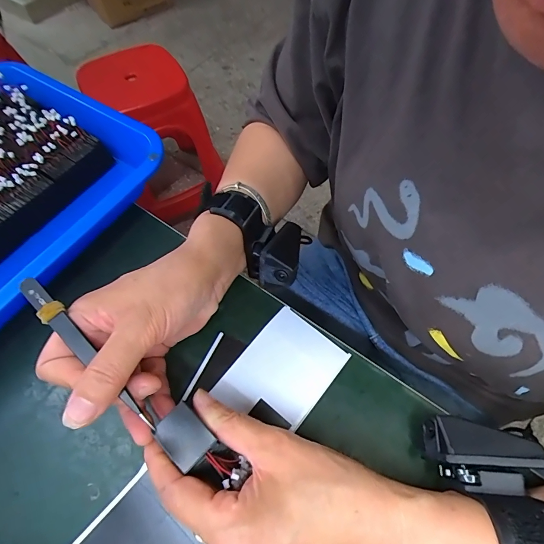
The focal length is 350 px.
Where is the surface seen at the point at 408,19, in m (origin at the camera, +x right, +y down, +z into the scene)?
(0.078, -0.145, 0.200)

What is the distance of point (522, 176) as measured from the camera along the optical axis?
18.4cm

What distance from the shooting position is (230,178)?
1.013 ft

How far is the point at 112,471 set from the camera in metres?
0.244

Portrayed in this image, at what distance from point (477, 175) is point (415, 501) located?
18.3 cm

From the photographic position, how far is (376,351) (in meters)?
0.465

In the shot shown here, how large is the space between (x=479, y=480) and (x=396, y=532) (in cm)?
6.8

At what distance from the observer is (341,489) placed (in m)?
0.178

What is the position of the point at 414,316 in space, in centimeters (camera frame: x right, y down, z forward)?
(12.0, 3.7, 29.2)

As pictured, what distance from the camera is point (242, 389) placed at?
26.8 centimetres

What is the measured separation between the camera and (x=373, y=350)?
46.8 cm

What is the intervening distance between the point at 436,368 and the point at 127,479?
33.5cm

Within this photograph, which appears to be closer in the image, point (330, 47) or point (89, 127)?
point (330, 47)

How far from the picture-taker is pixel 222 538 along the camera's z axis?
0.163 m

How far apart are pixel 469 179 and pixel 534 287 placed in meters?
0.074

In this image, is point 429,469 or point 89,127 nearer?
point 429,469

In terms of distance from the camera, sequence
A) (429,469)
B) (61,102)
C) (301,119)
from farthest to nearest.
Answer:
(61,102) → (301,119) → (429,469)

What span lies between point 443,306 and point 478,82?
149 mm

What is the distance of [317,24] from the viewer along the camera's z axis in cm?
23.3

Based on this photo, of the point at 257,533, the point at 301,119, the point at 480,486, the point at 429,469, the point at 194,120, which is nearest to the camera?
the point at 257,533

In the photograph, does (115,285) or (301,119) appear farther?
(301,119)

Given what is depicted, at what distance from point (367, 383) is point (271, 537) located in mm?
137

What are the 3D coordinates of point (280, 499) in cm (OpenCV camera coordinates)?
(0.4, 11.5, 17.5)
